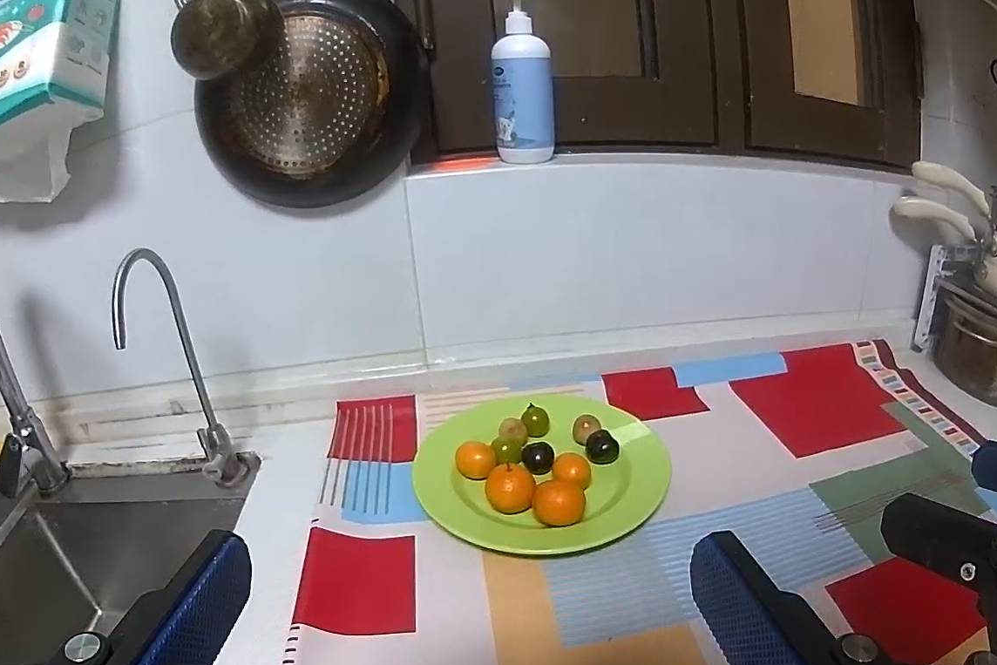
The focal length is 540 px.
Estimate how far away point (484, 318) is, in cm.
55.9
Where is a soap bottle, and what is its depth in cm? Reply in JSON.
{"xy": [522, 71], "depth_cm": 44.7}
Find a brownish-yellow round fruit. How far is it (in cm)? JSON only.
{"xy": [474, 458], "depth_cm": 44.3}
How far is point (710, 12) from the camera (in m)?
0.470
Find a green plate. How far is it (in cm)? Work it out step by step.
Position in the image: (629, 489)
Opposite edges: (412, 475), (670, 475)
Span in pixels = 670 - 412 = 258 px
Real span ~ 21.5 cm
Depth = focal length * real span / span in pixels = 540 * 21.5 / 258 = 45.0 cm
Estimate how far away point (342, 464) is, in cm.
47.9
